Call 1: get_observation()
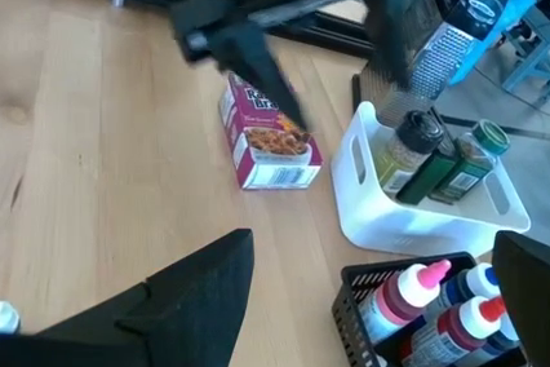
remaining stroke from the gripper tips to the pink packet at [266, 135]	295 mm
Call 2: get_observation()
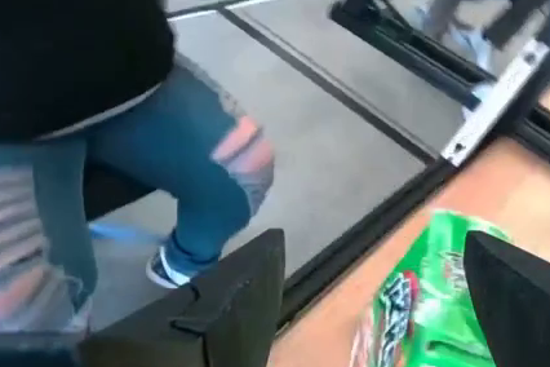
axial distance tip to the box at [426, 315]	36 mm
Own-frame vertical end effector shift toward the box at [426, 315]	down
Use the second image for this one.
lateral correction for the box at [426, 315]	23 mm to the right
